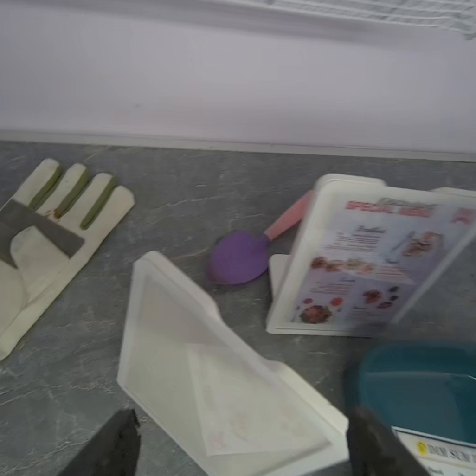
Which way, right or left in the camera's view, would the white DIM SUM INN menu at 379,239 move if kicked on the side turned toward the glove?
right

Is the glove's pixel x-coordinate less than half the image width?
yes

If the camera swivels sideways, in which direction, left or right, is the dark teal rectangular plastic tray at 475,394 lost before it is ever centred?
left

